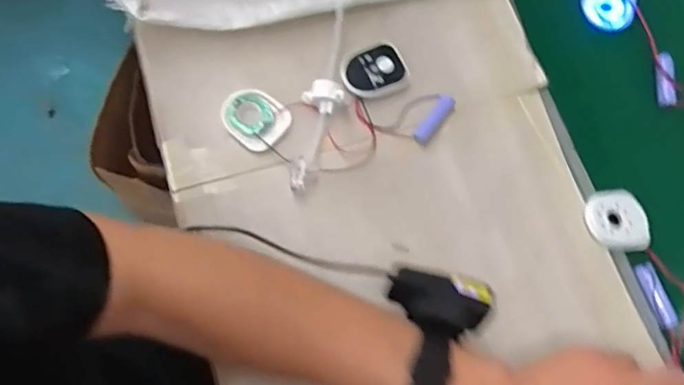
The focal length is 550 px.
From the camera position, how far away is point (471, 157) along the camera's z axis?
48.1 centimetres

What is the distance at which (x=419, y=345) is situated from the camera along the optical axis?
0.341 metres

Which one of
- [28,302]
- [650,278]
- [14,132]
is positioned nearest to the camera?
[28,302]

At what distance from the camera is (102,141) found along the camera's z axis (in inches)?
39.96

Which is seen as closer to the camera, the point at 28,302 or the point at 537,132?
the point at 28,302

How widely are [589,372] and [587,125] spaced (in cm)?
32.6

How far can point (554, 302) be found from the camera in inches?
17.87

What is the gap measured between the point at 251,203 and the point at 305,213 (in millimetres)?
46

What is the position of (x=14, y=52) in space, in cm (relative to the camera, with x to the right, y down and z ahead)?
(-89.8, -38.3, 150.8)

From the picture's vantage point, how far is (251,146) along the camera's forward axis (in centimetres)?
47.7

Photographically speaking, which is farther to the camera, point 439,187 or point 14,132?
point 14,132

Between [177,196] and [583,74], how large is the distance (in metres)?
0.440

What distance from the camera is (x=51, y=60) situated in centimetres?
150.1

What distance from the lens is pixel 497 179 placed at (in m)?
0.475

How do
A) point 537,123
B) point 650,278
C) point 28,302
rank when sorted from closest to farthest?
point 28,302 < point 650,278 < point 537,123

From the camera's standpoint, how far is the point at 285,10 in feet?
1.631

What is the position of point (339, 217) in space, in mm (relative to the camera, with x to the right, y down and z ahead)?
(-2, 21, 461)

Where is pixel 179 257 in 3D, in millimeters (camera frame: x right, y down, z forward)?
(-102, 41, 344)

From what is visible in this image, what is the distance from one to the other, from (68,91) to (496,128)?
1292 millimetres

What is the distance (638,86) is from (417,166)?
0.241 meters

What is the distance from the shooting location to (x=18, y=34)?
1499 millimetres

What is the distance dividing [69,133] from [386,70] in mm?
1269

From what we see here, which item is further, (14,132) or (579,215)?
(14,132)
